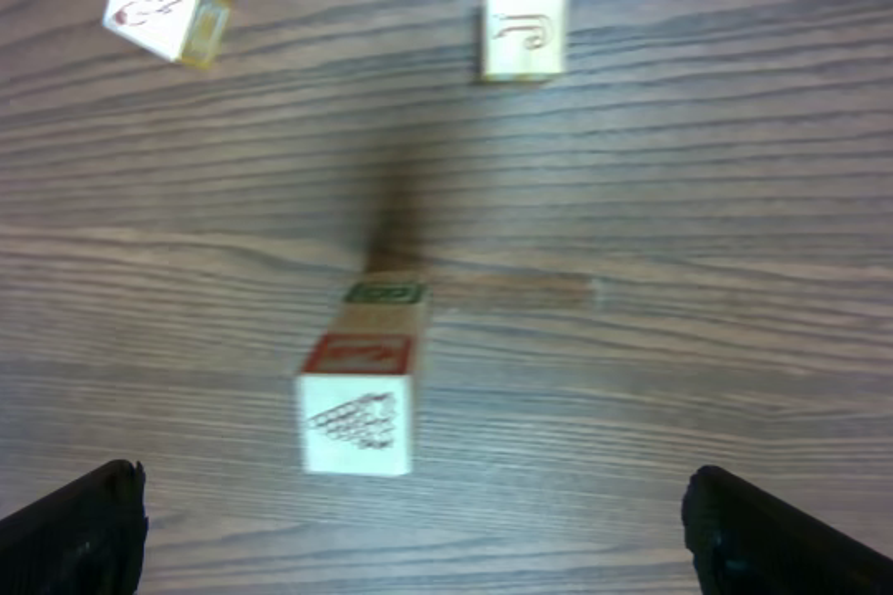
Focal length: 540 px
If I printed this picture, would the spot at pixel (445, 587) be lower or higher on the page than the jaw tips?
lower
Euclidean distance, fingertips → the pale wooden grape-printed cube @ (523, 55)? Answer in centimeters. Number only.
16.4
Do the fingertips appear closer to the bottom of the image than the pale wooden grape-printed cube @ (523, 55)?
yes
